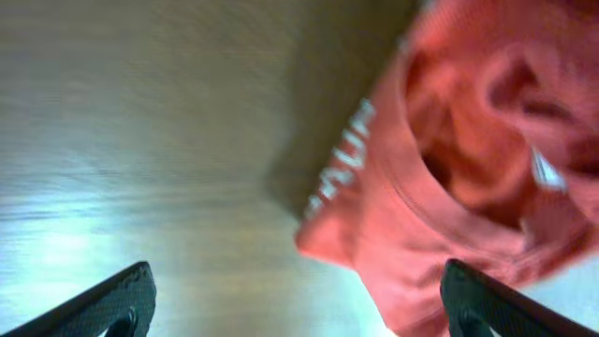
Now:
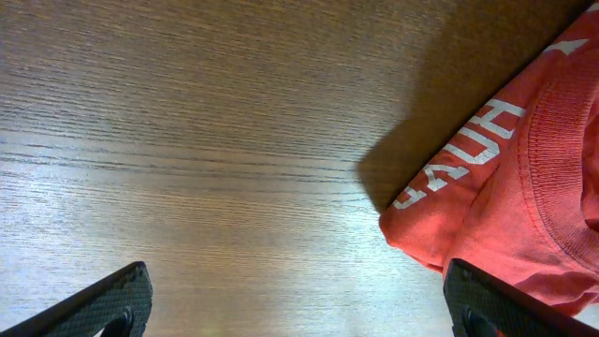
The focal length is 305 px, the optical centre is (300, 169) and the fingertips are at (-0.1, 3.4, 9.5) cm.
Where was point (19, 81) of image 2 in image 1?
out of view
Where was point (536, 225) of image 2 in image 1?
[411, 216]
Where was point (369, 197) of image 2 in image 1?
[287, 212]
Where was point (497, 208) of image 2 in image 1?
[371, 205]
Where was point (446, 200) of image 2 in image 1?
[338, 205]
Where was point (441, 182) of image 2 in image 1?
[332, 188]
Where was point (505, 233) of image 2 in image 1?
[386, 228]
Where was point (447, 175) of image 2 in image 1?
[337, 180]
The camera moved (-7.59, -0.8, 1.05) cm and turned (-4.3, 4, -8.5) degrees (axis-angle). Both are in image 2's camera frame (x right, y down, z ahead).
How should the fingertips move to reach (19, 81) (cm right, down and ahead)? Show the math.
Match in image 1: out of view, so can't triangulate
Estimated depth ≈ 14.2 cm
Right of the camera ≈ -13.3 cm
Down from the camera ≈ -4.1 cm
From the fingertips = (right, down, depth) - fingertips = (-13.3, -4.1, 14.2) - (-0.1, 3.4, 9.5) = (-13.2, -7.5, 4.7) cm
Is that point where the fingertips would close? no
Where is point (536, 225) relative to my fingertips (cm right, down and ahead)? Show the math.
Match in image 1: (411, 216)
Lens distortion: small
Corrected for the turn = (411, 216) rotated by (4.3, -4, 8.5) degrees = (380, 206)
Parallax in x = 380 - 536 = -156 px
Pixels from centre = 380 - 300 = 80 px
Depth = (focal length * move right - pixels from centre * move ahead) / parallax = (305 * (-7.59) - 80 * 1.05) / (-156) = (-2314.95 - 84) / (-156) = -2398.95 / (-156) = 15.4 cm
Right of the camera ≈ 12.1 cm
Down from the camera ≈ 2.8 cm
From the fingertips = (right, down, depth) - fingertips = (12.1, 2.8, 15.4) - (-0.1, 3.4, 9.5) = (12.2, -0.6, 5.9) cm
Is that point where the fingertips would close? no
